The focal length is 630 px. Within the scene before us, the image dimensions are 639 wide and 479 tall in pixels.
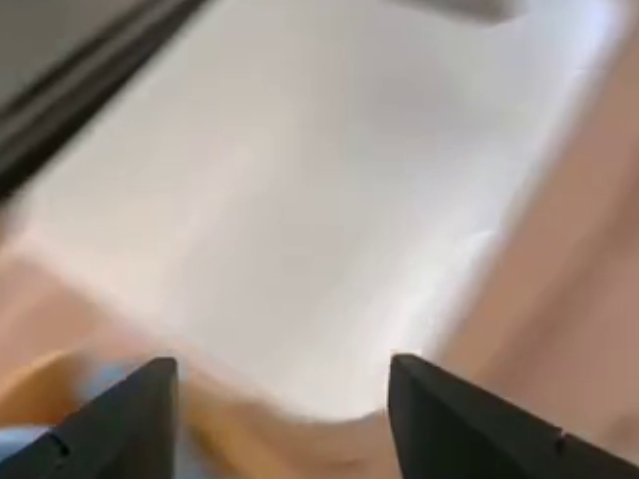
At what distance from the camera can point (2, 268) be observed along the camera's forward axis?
283mm

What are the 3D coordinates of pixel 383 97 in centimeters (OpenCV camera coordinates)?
(3.0, -6.9, 31.8)

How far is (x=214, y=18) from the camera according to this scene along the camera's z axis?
0.254 m

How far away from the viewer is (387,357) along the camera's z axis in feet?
0.836

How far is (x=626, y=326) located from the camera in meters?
0.259

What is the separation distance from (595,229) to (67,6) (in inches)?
73.64

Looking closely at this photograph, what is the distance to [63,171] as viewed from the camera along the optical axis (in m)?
0.212

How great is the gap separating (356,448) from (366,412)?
15 mm

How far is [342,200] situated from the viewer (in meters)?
0.296

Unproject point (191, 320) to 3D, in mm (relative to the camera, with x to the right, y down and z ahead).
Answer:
(-55, 35, 264)

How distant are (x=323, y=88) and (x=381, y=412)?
6.26 inches

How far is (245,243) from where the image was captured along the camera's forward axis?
0.285m

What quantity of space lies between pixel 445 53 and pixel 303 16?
64mm

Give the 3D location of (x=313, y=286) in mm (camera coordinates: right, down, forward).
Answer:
(-3, 20, 273)

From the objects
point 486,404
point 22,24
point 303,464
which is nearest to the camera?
point 486,404

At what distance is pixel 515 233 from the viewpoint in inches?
11.23

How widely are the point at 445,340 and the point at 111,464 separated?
0.207 metres

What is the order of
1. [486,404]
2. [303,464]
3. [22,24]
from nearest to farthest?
[486,404], [303,464], [22,24]

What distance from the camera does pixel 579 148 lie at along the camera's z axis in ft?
1.015

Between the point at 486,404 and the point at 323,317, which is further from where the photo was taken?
the point at 323,317

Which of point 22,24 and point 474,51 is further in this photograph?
point 22,24

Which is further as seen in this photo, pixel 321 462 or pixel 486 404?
pixel 321 462

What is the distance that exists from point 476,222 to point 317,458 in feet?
0.408
